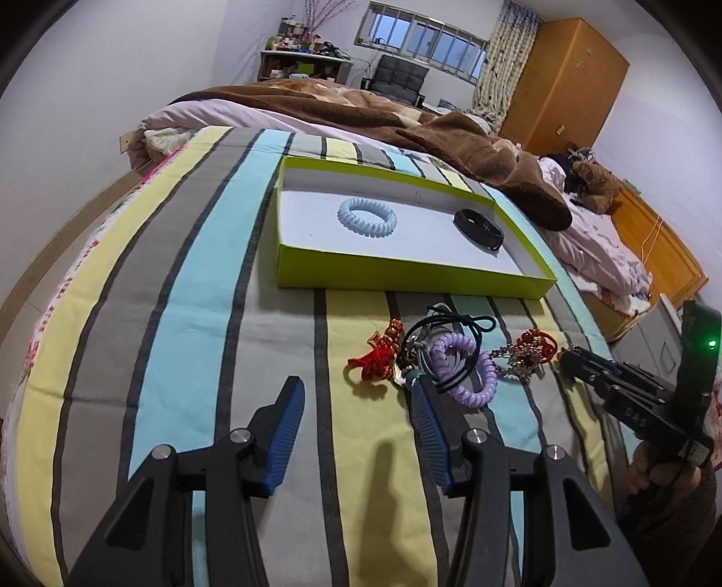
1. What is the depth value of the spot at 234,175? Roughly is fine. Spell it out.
Twenty-six centimetres
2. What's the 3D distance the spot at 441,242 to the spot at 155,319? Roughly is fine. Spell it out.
Twenty-six centimetres
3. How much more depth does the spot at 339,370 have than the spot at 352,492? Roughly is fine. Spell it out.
Four centimetres
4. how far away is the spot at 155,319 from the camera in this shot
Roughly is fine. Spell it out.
Thirteen centimetres
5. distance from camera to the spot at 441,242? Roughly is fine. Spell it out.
Twenty-seven centimetres
